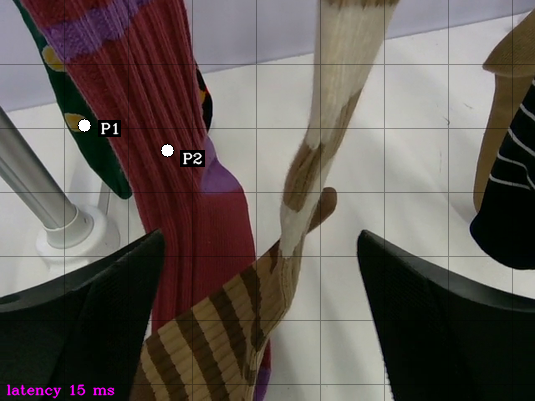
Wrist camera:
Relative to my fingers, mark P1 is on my left.
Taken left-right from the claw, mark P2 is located 42 millimetres left.
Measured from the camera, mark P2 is 149 millimetres away.
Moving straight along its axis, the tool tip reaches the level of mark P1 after 96 millimetres.
